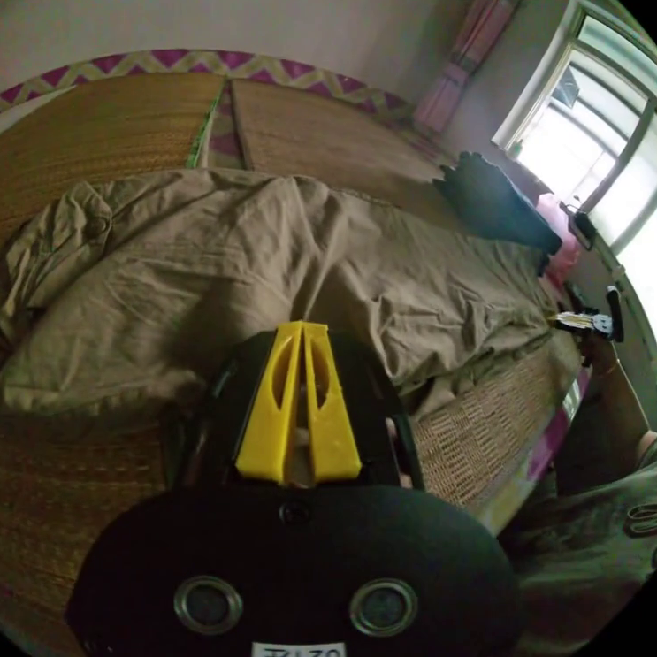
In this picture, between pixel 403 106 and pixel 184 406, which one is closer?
pixel 184 406

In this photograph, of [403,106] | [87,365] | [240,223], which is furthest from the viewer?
[403,106]

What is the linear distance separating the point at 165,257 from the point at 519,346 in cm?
58.3

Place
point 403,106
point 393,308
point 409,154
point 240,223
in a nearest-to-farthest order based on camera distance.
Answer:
point 240,223 < point 393,308 < point 409,154 < point 403,106

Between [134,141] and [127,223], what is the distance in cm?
33.5

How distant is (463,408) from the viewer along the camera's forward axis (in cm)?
30.7

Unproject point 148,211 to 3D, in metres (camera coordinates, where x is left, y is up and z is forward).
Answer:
(0.198, 0.130, 0.210)

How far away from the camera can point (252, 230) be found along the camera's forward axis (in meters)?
0.216

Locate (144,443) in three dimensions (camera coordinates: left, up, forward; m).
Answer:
(0.140, -0.091, 0.146)

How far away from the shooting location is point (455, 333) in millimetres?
329

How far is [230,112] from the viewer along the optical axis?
21.04 inches

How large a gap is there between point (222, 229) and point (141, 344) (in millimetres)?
124

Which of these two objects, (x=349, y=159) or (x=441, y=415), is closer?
(x=441, y=415)

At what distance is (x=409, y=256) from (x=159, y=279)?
0.354 m

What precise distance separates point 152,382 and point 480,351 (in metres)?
0.404

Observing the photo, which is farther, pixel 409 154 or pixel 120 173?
pixel 409 154

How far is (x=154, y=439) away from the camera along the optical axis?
0.151m

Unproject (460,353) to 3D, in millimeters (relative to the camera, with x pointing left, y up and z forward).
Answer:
(-177, -33, 307)

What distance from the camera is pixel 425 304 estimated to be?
340 millimetres

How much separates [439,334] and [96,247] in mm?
416

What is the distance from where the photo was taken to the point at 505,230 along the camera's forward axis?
580 mm

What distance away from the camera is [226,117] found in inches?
20.03

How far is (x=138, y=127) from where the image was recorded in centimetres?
34.1
